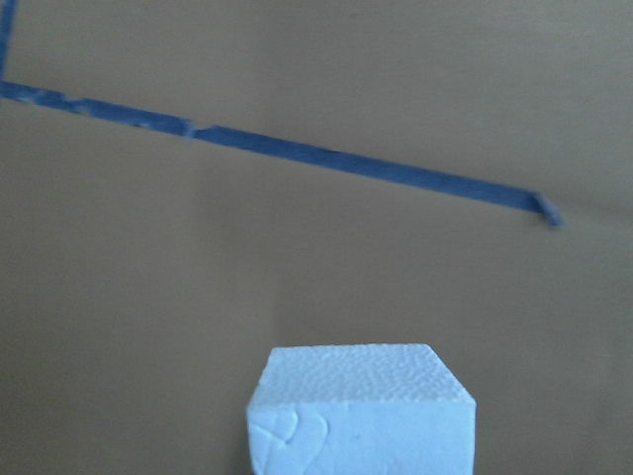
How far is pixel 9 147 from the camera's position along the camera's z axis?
0.877 feet

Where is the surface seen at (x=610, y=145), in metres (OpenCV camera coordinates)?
(0.139, -0.043, 0.216)

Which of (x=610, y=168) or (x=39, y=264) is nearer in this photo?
(x=610, y=168)

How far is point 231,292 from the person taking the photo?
0.244 metres

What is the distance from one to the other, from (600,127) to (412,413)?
0.188 m

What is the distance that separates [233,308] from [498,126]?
163mm

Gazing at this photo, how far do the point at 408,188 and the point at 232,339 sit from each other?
0.399 feet

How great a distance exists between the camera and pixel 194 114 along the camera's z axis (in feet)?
0.816

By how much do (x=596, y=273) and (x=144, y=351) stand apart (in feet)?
0.769

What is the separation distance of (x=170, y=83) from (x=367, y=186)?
122mm

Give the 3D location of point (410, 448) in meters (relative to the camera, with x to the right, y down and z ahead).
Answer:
(0.020, 0.045, 0.096)

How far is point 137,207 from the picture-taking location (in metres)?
0.254

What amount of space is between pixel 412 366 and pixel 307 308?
12.6 cm

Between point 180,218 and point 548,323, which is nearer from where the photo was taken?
point 548,323

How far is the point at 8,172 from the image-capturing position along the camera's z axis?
0.267m

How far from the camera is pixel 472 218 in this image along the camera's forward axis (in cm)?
22.5

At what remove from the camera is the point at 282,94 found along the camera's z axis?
0.241 metres

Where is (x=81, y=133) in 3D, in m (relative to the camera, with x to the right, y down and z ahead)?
(-0.134, -0.058, 0.260)

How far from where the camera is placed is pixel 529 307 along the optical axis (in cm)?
22.1

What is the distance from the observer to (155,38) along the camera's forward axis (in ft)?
0.830
